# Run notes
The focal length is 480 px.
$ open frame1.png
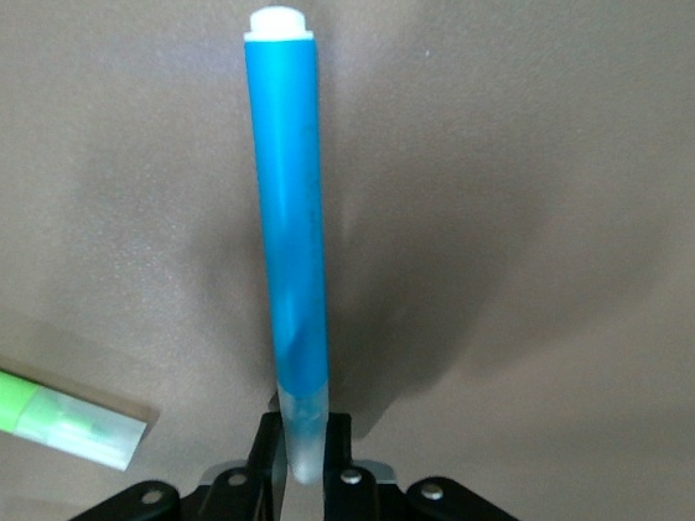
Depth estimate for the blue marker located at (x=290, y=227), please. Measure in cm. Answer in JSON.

{"estimate_cm": 10.2}

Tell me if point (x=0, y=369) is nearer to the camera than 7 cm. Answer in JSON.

{"estimate": false}

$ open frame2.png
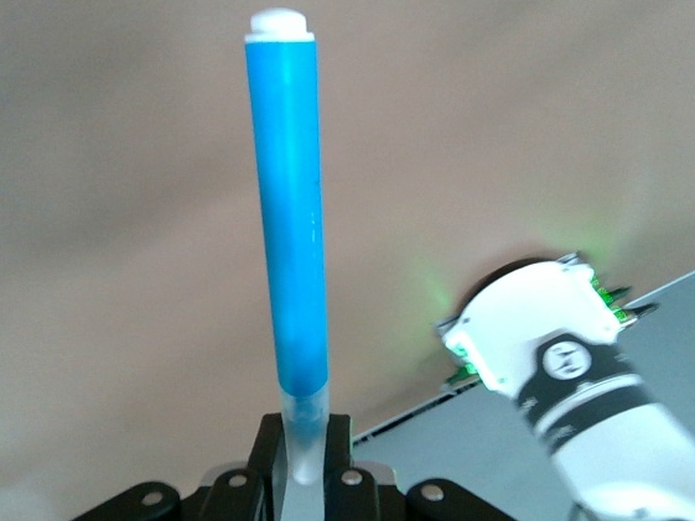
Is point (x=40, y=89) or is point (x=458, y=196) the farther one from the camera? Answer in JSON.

{"estimate": "point (x=458, y=196)"}

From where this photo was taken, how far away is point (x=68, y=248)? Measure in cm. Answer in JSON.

{"estimate_cm": 33.8}

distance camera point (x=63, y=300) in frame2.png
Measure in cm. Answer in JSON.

{"estimate_cm": 36.9}

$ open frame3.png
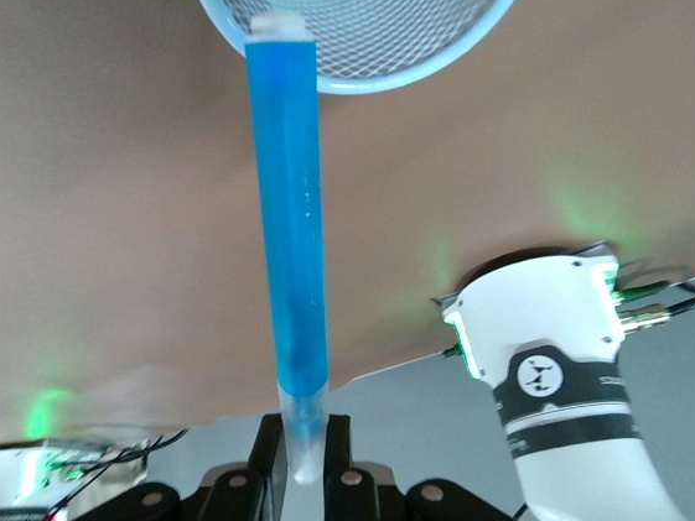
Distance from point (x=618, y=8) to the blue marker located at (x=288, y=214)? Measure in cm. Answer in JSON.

{"estimate_cm": 24.3}

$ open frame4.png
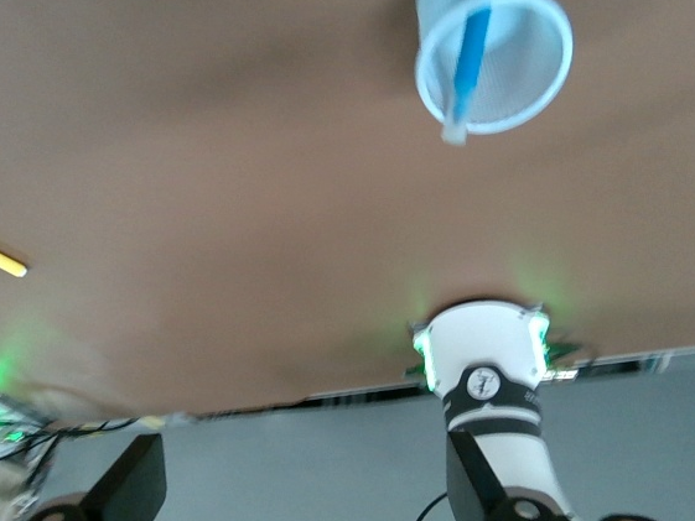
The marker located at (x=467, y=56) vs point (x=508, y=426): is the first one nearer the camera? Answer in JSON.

{"estimate": true}

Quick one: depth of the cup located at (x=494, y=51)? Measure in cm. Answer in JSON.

{"estimate_cm": 36.3}

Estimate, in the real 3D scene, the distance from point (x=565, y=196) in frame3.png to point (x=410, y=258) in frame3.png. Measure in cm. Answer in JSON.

{"estimate_cm": 14.3}

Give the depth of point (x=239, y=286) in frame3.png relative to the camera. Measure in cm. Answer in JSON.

{"estimate_cm": 46.7}

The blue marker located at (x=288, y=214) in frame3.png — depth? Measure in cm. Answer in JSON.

{"estimate_cm": 10.4}

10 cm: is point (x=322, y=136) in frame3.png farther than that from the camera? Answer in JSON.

{"estimate": true}

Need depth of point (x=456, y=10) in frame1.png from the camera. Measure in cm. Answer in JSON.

{"estimate_cm": 11.1}

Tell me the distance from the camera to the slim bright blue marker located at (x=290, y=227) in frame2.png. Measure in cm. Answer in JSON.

{"estimate_cm": 11.0}

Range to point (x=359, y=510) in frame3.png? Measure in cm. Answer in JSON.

{"estimate_cm": 10.2}

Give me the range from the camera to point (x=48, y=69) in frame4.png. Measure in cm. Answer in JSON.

{"estimate_cm": 39.6}

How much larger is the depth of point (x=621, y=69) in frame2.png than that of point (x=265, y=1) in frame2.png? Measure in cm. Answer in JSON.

{"estimate_cm": 11.7}

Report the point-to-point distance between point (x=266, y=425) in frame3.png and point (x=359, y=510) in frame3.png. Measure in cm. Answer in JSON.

{"estimate_cm": 5.5}

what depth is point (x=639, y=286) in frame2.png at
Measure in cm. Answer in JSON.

{"estimate_cm": 66.9}

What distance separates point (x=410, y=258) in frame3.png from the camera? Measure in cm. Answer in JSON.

{"estimate_cm": 45.8}

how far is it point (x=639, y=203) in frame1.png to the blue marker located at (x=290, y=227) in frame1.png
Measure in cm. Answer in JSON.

{"estimate_cm": 9.7}

